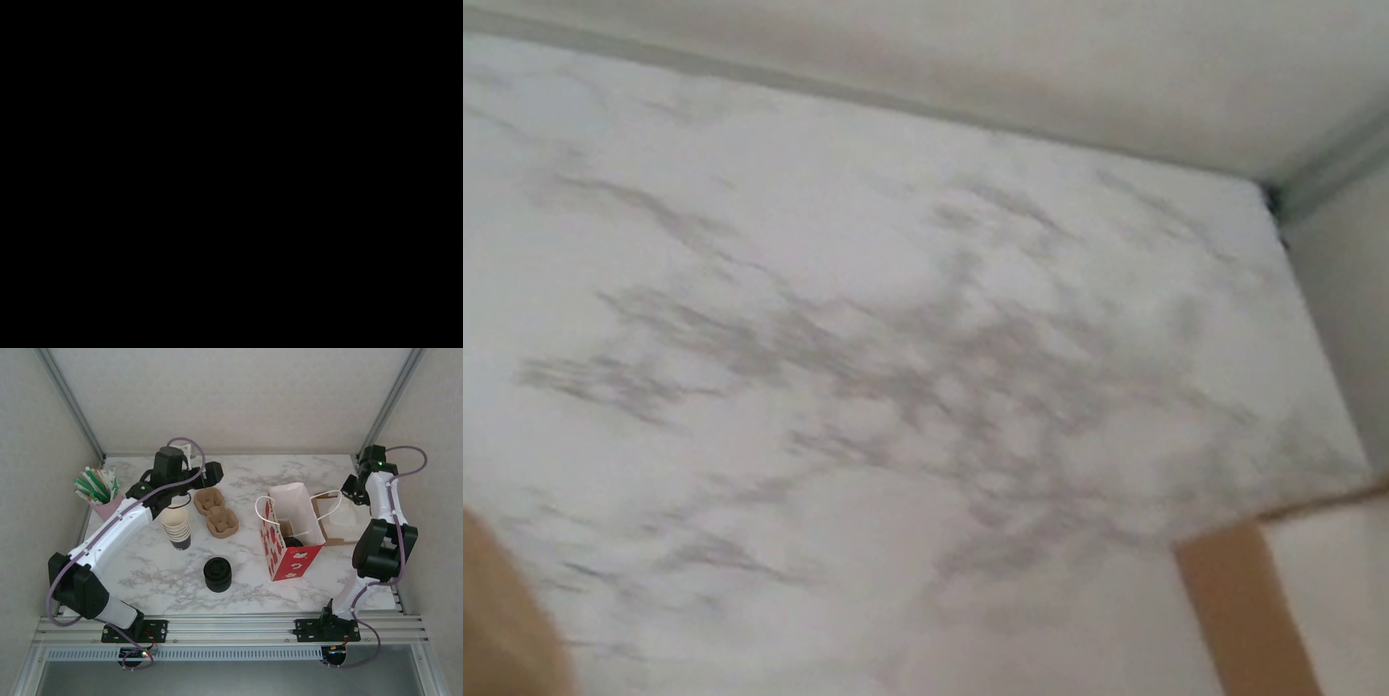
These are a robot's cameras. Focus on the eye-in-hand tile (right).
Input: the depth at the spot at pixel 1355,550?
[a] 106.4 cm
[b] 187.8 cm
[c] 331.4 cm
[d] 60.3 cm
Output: d
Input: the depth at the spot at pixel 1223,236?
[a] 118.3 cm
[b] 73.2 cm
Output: b
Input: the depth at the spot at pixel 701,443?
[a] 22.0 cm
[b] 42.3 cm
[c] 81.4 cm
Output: b
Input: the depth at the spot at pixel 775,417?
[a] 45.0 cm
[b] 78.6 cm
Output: a
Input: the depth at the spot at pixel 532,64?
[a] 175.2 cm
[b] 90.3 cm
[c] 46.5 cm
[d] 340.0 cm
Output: c
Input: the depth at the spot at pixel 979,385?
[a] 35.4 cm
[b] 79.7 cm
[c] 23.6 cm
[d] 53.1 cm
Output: d
